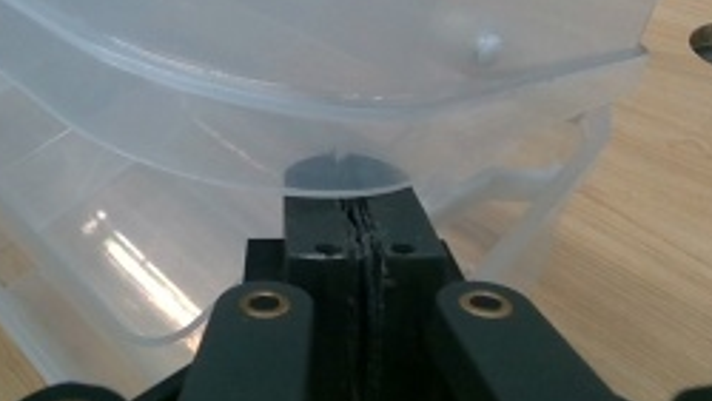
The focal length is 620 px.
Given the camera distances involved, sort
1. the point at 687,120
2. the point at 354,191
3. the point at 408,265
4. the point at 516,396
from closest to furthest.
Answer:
the point at 516,396
the point at 408,265
the point at 354,191
the point at 687,120

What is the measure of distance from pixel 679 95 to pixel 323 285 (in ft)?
1.11

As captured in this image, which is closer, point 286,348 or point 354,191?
point 286,348

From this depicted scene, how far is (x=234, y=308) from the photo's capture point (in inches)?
2.90

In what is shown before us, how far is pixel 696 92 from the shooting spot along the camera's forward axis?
0.36 meters

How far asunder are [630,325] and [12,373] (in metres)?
0.26

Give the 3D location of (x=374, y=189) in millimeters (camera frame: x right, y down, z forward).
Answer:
(3, -2, 109)

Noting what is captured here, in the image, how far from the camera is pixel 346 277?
8.5cm

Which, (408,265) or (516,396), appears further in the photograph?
(408,265)

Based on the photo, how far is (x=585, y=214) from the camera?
308mm

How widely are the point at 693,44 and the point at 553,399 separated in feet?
1.29

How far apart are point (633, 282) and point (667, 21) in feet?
0.68

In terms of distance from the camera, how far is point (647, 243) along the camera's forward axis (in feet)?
0.97

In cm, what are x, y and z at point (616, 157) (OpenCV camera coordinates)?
(13.2, -2.2, 33.2)

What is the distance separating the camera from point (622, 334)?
0.27 m

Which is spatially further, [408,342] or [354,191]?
[354,191]

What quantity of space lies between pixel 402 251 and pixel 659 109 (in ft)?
1.03

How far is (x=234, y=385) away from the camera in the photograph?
0.198 feet

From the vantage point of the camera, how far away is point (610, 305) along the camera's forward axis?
27.6 cm

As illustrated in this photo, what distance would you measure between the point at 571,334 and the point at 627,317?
0.085ft

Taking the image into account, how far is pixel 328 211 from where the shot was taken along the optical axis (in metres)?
0.10

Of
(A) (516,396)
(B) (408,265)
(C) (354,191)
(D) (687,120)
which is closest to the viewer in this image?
(A) (516,396)

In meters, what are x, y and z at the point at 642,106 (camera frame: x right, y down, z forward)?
(0.155, -0.052, 0.355)
